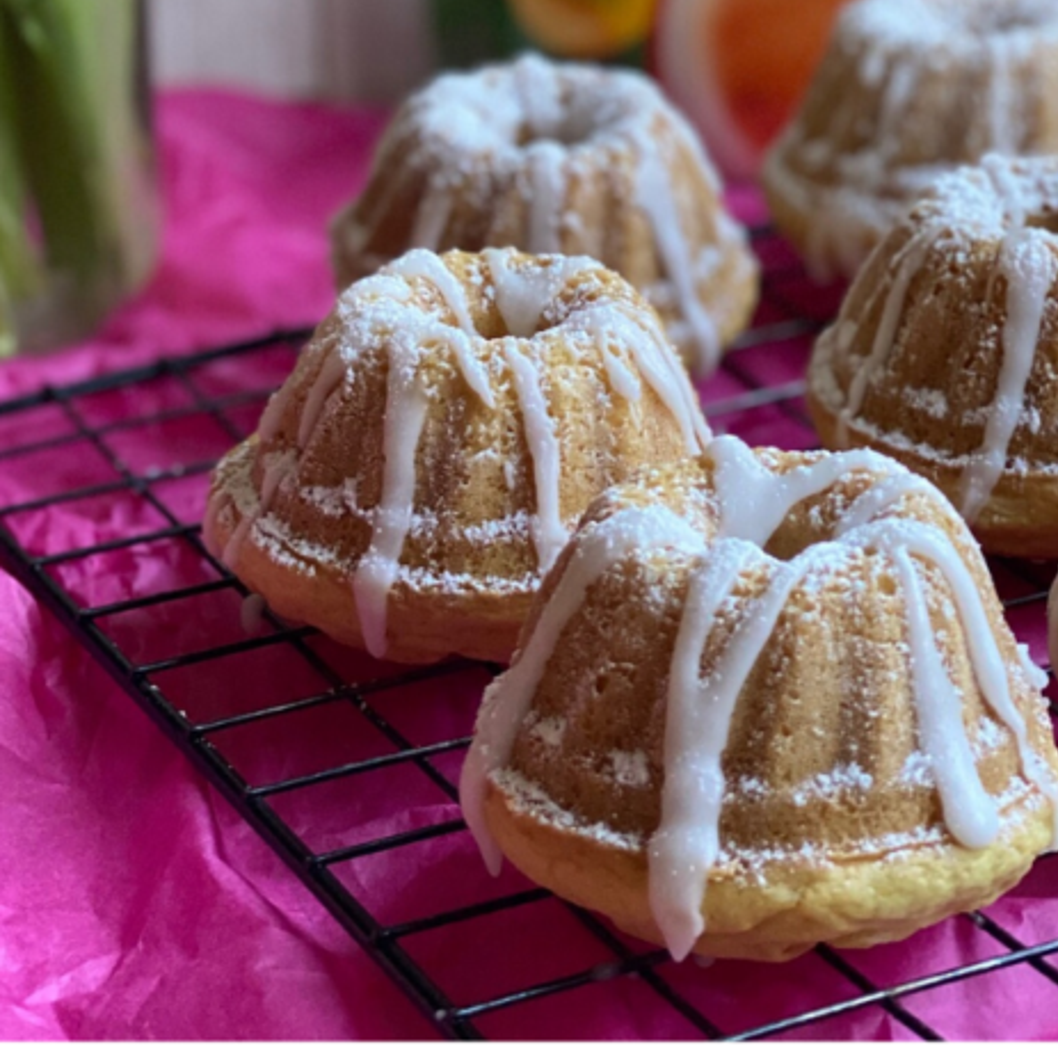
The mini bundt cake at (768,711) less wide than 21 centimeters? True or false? true
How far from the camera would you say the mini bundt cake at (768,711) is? The depth is 63.1 centimeters.
